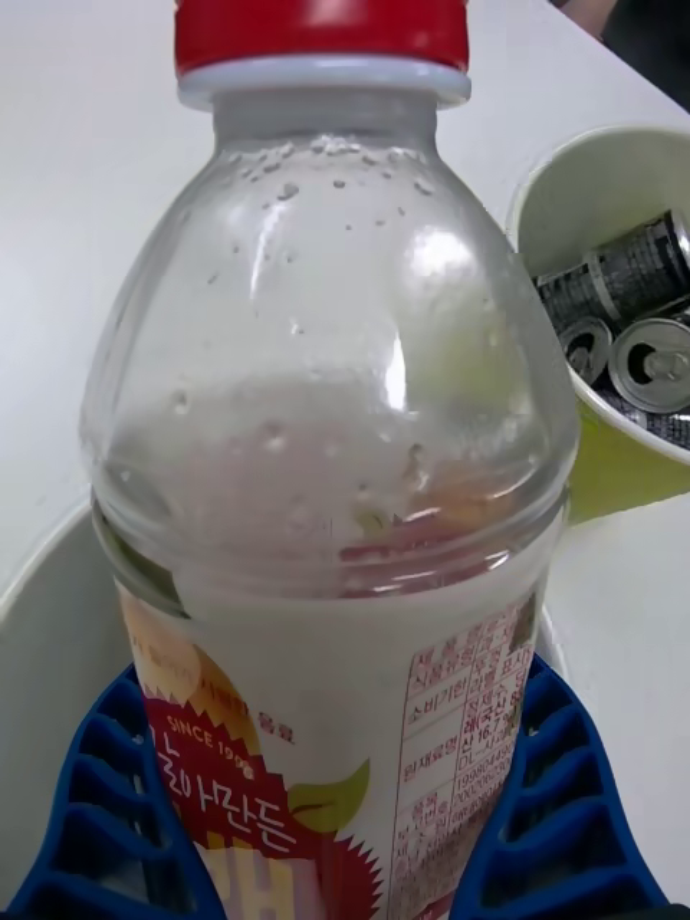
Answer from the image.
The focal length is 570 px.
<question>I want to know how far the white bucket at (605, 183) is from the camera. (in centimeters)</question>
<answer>33.1 centimetres</answer>
